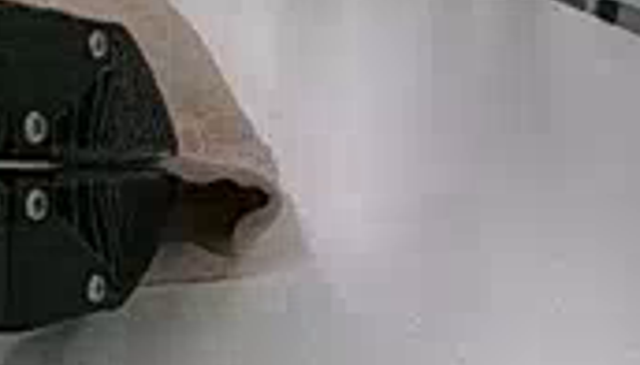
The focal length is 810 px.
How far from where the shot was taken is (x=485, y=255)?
23.6cm

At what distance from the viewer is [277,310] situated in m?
0.199

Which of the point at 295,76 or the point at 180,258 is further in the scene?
the point at 295,76

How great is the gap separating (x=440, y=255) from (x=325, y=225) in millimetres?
35

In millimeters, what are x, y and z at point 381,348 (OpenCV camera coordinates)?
(15, 38, 188)

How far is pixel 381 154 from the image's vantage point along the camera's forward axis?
0.302 m

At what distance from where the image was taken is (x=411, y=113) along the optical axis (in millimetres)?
350

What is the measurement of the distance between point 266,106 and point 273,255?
0.120 meters

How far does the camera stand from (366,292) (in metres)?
0.211

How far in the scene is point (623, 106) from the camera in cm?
39.9

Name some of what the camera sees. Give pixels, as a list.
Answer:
- towel [206, 98]

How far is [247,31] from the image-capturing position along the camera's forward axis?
17.42 inches

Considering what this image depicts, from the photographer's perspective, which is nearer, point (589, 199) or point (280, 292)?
point (280, 292)

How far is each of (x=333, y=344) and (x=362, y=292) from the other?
0.084 ft

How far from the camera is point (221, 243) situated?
0.729 ft

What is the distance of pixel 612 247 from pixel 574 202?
34 millimetres

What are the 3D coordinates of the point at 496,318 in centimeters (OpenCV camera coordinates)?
(4.6, 3.5, 20.5)

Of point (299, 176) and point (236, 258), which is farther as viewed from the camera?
point (299, 176)
